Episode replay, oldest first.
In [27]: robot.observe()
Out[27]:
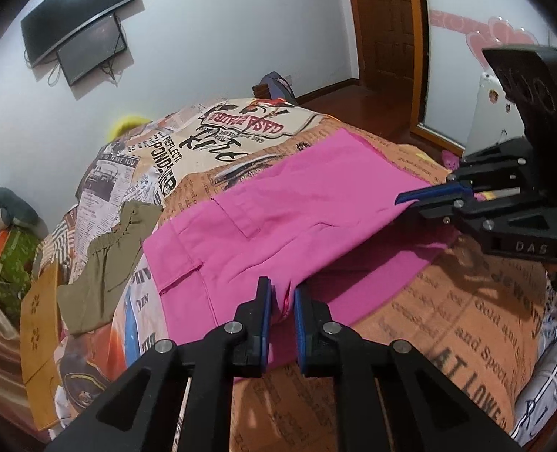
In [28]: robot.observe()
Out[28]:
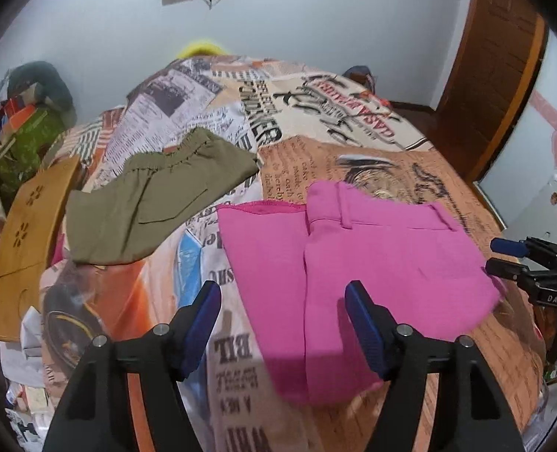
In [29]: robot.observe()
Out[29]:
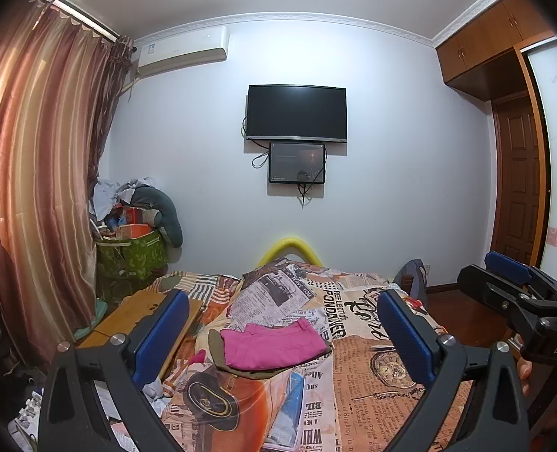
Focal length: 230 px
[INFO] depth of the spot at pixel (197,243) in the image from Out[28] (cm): 21
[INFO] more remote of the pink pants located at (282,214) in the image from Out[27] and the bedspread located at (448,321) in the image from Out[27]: pink pants
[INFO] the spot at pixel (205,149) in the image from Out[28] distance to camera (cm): 35
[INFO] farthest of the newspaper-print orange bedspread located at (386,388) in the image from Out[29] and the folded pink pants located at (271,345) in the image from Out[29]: folded pink pants
